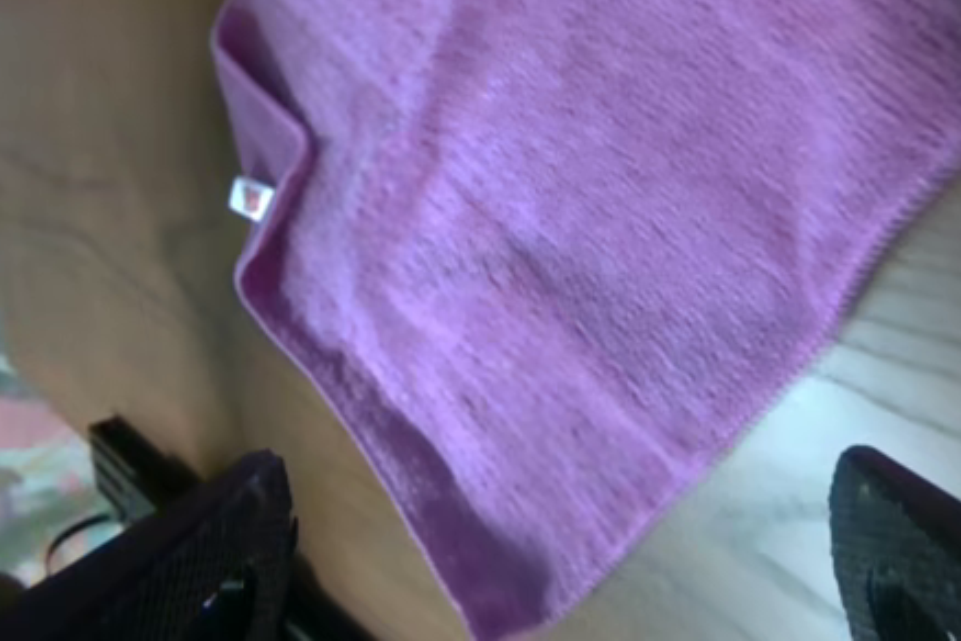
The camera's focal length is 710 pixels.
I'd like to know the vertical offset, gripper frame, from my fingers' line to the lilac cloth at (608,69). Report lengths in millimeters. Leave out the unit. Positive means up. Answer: 31
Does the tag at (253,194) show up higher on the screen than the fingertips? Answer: yes
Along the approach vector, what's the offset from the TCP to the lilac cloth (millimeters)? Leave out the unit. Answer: 140
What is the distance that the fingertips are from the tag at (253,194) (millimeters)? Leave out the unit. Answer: 285
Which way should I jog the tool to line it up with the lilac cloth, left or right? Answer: right
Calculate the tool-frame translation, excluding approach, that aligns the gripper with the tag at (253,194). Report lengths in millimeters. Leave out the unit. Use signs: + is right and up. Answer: [-142, -48]
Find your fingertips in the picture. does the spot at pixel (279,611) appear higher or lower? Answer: lower
